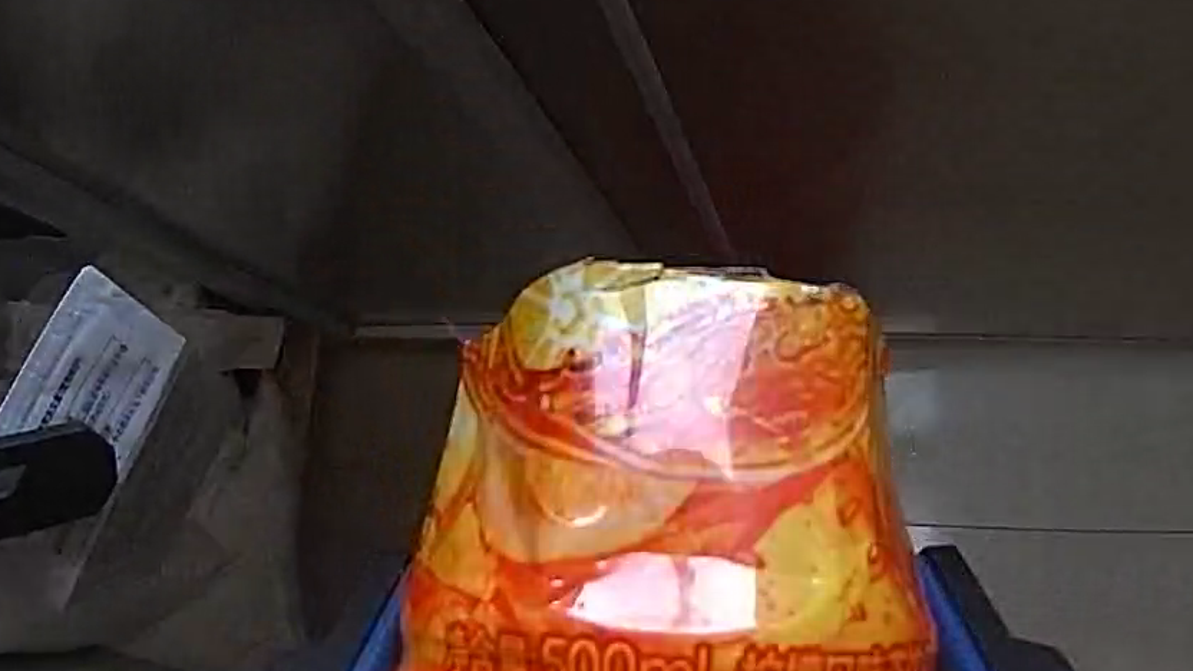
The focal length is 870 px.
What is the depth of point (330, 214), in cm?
43.4
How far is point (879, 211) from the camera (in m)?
0.401
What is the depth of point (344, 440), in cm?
75.8
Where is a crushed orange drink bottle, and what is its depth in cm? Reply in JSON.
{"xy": [667, 637], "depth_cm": 8.1}
